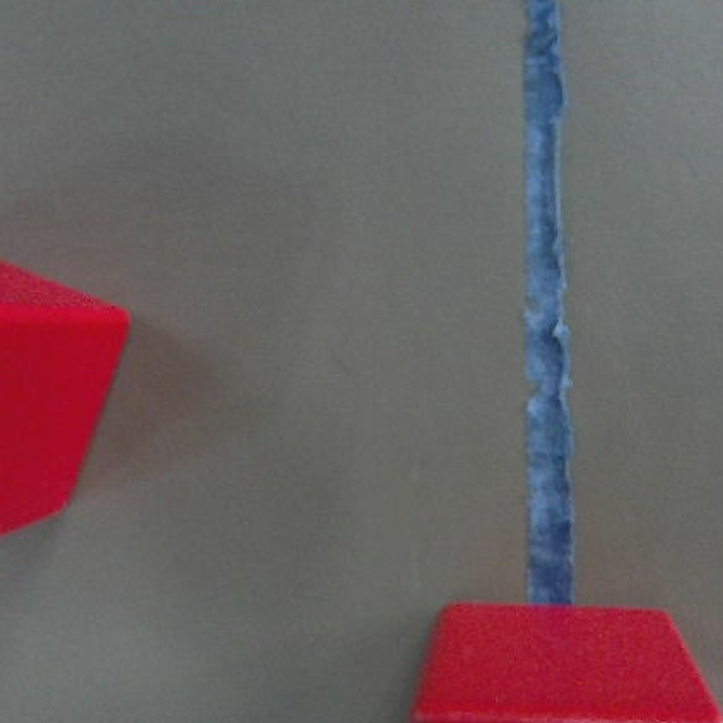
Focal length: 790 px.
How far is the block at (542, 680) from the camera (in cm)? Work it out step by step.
Physical size ~ 4.9 cm
Opposite edges: (421, 680), (701, 680)
Size in pixels = 701 - 421 = 280 px
Distance from the camera = focal length * physical size / size in pixels = 790 * 4.9 / 280 = 13.8 cm
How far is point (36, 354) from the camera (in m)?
0.147
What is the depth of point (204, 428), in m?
0.180
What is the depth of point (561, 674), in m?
0.139
